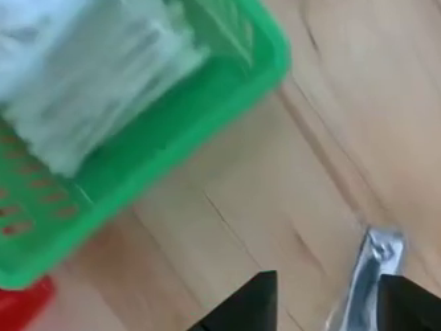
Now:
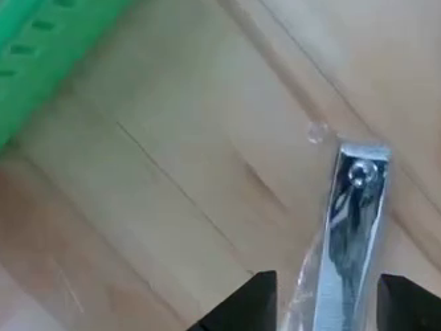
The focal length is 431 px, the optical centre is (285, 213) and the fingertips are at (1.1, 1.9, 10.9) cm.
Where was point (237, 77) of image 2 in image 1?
[298, 172]
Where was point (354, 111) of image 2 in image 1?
[380, 205]
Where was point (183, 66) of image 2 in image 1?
[260, 161]
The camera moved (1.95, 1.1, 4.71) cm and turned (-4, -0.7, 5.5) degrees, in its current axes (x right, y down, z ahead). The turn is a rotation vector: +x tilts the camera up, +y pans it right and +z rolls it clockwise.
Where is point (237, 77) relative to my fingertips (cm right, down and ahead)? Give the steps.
In image 1: (298, 172)
Lens distortion: small
Without the rotation = (298, 172) rotated by (4, 0.7, -5.5) degrees = (298, 140)
Disparity in y = 140 - 77 = 63 px
Pixels from centre = 140 - 213 = -73 px
Depth = (focal length × move down - pixels from centre × move ahead) / disparity = (431 × 1.1 - (-73) × 4.71) / 63 = (474.1 - (-343.83)) / 63 = 817.93 / 63 = 13.0 cm
Right of the camera = (x - centre x) × depth / focal length = (237 - 285) × 13.0 / 431 = -1.4 cm
Down from the camera = (y - centre y) × depth / focal length = (77 - 213) × 13.0 / 431 = -4.1 cm
Offset = (right, down, depth) - fingertips = (-1.4, -4.1, 13.0) - (1.1, 1.9, 10.9) = (-2.5, -6.0, 2.1) cm
If I closed now, would that point be between the fingertips? no
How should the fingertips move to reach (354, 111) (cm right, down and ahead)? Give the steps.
In image 1: (380, 205)
Lens distortion: small
Without the rotation = (380, 205) rotated by (4, 0.7, -5.5) degrees = (383, 165)
Disparity in y = 165 - 111 = 54 px
Pixels from centre = 165 - 213 = -48 px
Depth = (focal length × move down - pixels from centre × move ahead) / disparity = (431 × 1.1 - (-48) × 4.71) / 54 = (474.1 - (-226.08)) / 54 = 700.18 / 54 = 13.0 cm
Right of the camera = (x - centre x) × depth / focal length = (354 - 285) × 13.0 / 431 = 2.1 cm
Down from the camera = (y - centre y) × depth / focal length = (111 - 213) × 13.0 / 431 = -3.1 cm
Offset = (right, down, depth) - fingertips = (2.1, -3.1, 13.0) - (1.1, 1.9, 10.9) = (1.0, -5.0, 2.1) cm
If I closed now, would that point be between the fingertips? no
